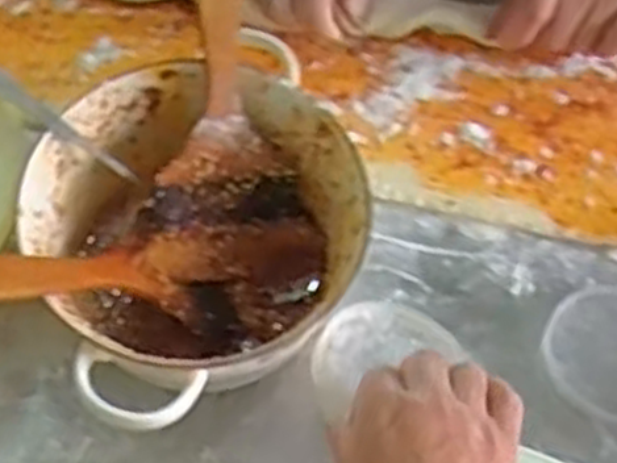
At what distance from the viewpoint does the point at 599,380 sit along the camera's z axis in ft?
2.047

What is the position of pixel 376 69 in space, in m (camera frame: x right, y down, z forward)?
(0.045, -0.111, 0.720)

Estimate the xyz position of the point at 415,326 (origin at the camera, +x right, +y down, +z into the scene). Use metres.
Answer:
(0.064, 0.059, 0.630)

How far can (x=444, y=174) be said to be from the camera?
0.682 m

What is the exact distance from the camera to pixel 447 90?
713 mm

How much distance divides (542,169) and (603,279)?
0.272 feet

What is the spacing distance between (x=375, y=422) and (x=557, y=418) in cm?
16.2

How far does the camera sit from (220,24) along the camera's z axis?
0.595 m

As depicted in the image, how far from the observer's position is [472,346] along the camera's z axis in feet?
2.092

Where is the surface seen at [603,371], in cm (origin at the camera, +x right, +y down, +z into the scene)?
(17.4, 8.4, 62.7)

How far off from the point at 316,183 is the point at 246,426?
153mm

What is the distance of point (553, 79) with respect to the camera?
72.0 cm

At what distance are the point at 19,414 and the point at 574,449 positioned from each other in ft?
1.084

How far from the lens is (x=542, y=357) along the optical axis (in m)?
0.633

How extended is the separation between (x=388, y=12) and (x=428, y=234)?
0.558ft

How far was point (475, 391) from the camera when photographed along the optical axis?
0.539m

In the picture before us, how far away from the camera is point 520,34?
68.6cm
